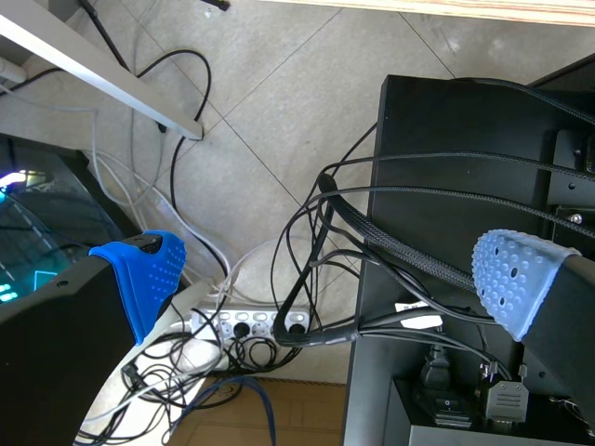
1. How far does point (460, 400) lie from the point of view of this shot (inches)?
12.4 in.
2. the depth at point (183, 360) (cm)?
84.7 cm.
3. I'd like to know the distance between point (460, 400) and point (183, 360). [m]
0.689 m.
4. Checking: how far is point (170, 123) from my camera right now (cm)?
66.7 cm.
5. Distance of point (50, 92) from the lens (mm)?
855 mm.
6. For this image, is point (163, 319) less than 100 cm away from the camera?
Yes.
